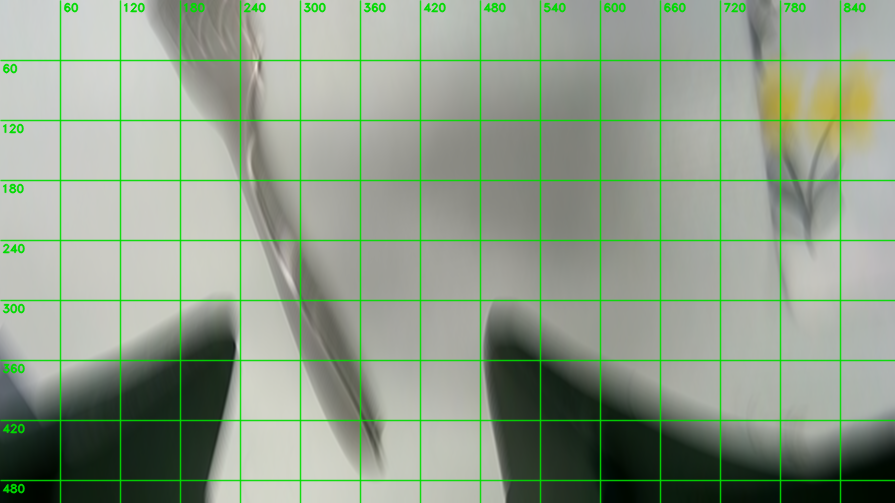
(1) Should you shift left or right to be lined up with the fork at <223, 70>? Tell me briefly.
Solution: Looks like left.
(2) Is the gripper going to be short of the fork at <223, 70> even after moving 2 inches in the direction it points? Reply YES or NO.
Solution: YES
